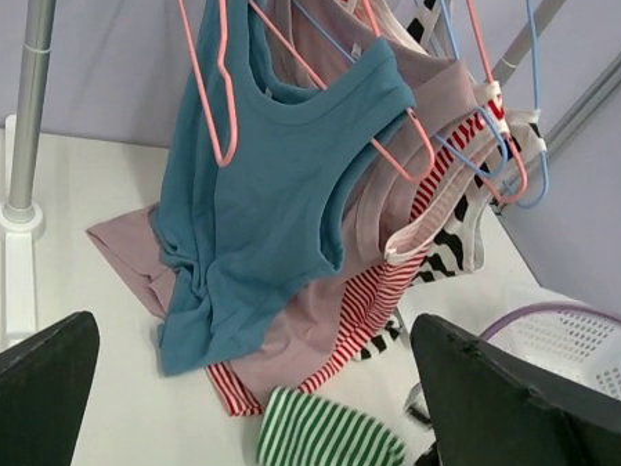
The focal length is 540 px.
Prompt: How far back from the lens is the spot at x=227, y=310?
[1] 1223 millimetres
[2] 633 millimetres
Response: [2]

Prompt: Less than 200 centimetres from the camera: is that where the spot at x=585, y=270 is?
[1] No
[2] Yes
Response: [2]

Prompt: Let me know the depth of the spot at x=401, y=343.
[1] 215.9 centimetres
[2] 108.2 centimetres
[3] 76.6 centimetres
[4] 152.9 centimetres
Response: [3]

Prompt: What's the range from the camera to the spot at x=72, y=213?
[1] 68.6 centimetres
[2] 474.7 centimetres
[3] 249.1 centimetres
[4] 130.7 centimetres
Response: [1]

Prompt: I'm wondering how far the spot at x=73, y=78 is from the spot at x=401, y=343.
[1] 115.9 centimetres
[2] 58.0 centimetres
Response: [2]

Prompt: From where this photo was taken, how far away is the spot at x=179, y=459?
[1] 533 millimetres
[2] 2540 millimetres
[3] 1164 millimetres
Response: [1]

